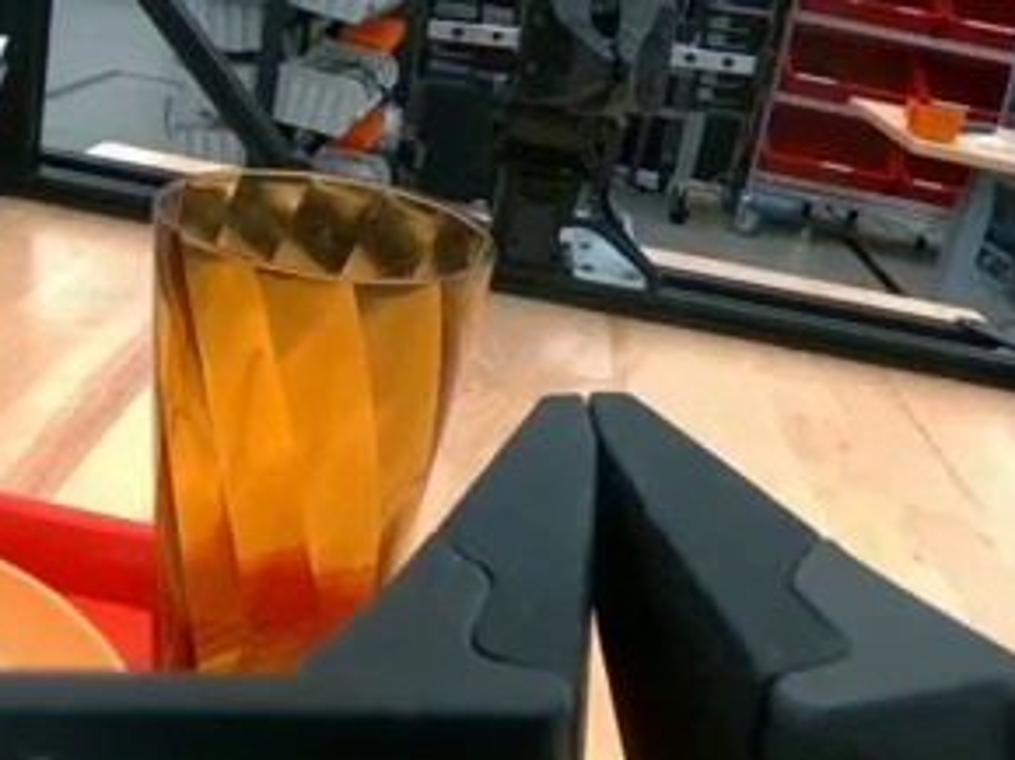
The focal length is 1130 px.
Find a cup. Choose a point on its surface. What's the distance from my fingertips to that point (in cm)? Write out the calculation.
Where the fingertips would meet: at (581, 434), depth: about 10.9 cm
Cup: at (292, 355), depth: about 26.4 cm
Forward = object depth - fingertip depth = 26.4 - 10.9 = 15.5 cm
Right of the fingertips: about -5.3 cm
Down from the fingertips: about 0.8 cm
Total distance = sqrt(forward^2 + right^2 + down^2) = sqrt(15.5^2 + (-5.3)^2 + 0.8^2) = 16.4 cm
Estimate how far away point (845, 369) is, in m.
0.718
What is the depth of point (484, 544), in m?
0.072
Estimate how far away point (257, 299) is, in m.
0.259
